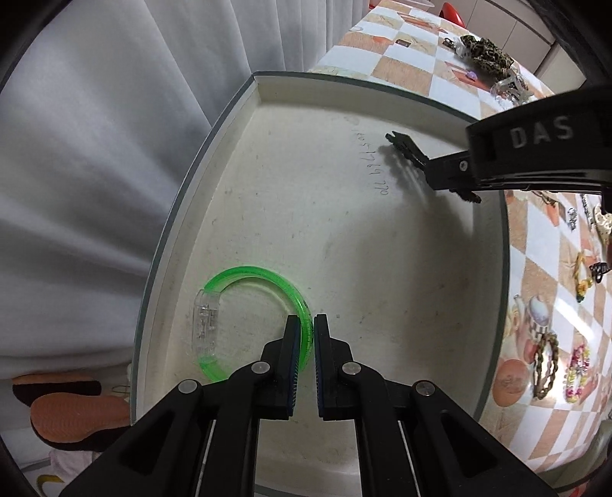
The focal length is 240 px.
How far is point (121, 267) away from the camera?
0.371 metres

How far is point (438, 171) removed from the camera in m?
0.125

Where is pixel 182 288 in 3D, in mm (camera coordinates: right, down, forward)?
(-89, 20, 150)

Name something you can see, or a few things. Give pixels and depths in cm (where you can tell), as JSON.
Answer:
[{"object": "shallow white box", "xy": [344, 229], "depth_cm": 15.1}, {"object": "clip", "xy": [405, 147], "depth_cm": 15.0}, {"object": "grey curtain", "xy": [96, 153]}, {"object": "green translucent bracelet", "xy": [264, 284]}]

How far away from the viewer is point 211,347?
0.454 ft

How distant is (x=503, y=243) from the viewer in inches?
4.50

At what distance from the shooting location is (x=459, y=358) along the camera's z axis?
128 mm

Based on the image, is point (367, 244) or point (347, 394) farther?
point (367, 244)

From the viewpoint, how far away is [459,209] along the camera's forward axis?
0.495ft

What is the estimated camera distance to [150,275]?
121 mm

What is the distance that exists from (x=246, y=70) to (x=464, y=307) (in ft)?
1.772

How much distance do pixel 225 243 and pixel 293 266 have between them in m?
0.050

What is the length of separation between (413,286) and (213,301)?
12.9 cm

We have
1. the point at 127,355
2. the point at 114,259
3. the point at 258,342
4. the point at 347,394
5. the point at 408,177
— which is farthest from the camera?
the point at 127,355

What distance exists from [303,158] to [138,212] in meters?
0.323

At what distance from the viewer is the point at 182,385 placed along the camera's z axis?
2.43 inches

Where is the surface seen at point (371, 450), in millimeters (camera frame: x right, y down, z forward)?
(15, 45, 41)

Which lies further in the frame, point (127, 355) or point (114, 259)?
point (127, 355)
